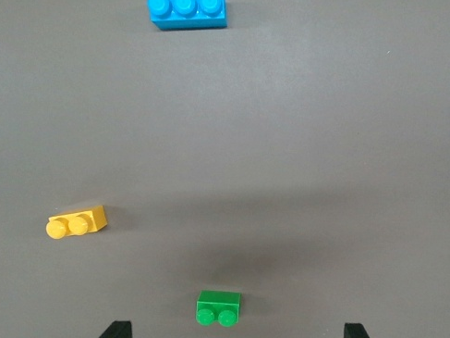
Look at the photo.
### If the gripper were lined up over the green brick near <215, 306> but meant to reach the yellow block near <86, 220>, which way should it shift in the image, left or right?
Left.

### If the picture were mirrored horizontally, on which side of the blue brick near <184, 9> would the yellow block near <86, 220> show up, right or left?
Right.

### To grab the blue brick near <184, 9>, should the operator jog the gripper to the left or right, as seen in the camera image?
Left.

